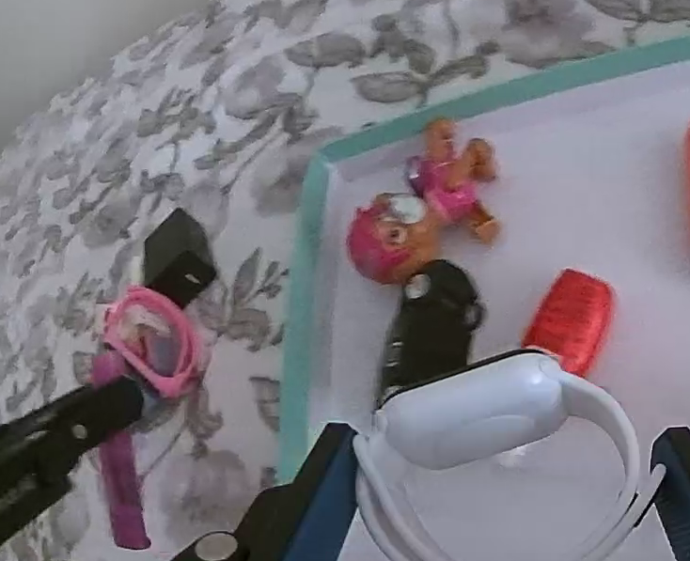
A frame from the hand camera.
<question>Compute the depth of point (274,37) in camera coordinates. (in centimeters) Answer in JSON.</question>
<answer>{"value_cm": 45}</answer>
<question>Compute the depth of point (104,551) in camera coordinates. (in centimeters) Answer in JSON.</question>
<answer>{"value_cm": 32}</answer>
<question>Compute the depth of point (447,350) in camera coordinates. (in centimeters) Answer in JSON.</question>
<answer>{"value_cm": 22}</answer>
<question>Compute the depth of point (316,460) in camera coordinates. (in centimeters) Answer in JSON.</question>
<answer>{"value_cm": 10}</answer>
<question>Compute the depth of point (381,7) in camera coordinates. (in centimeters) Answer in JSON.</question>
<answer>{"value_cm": 38}</answer>
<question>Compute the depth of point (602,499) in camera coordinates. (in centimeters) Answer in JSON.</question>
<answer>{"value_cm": 18}</answer>
